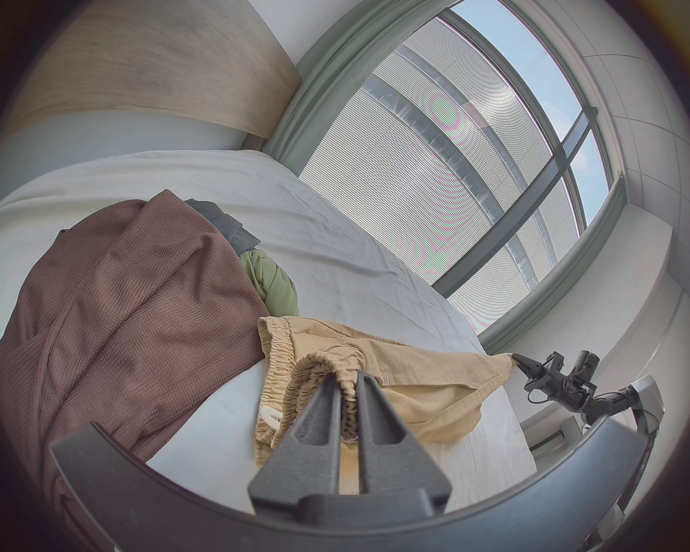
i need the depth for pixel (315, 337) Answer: 22.7 cm from the camera.
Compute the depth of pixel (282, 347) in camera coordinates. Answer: The camera is 17.0 cm from pixel (282, 347).
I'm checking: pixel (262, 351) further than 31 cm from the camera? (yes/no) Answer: No.
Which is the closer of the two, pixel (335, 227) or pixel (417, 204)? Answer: Closer: pixel (335, 227)
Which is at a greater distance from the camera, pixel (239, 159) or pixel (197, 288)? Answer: Probably pixel (239, 159).
